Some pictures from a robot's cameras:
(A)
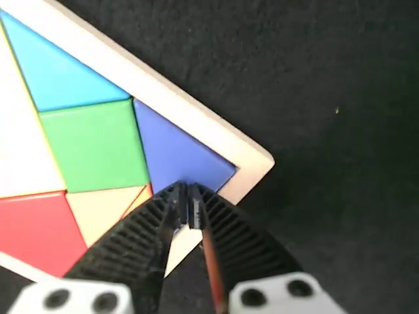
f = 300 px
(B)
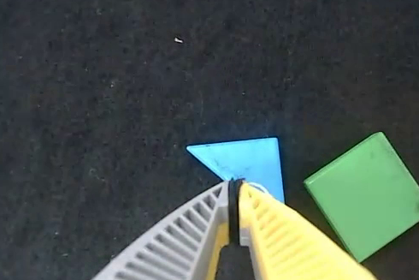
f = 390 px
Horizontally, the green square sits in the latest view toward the right.
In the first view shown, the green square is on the left.
